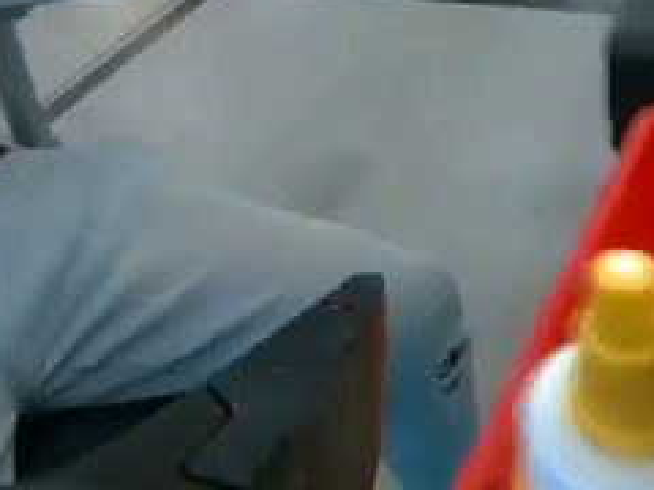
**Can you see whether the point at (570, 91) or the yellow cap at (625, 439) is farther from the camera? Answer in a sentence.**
Of the point at (570, 91) and the yellow cap at (625, 439), the one farther from the camera is the point at (570, 91).

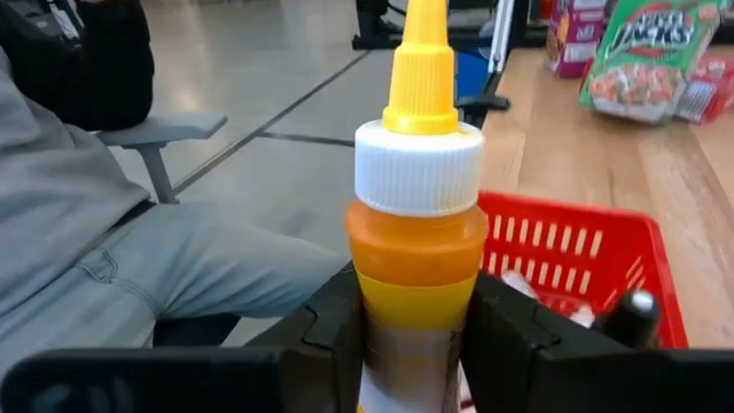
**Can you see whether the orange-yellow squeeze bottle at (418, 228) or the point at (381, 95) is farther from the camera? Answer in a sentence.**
Of the orange-yellow squeeze bottle at (418, 228) and the point at (381, 95), the one farther from the camera is the point at (381, 95).

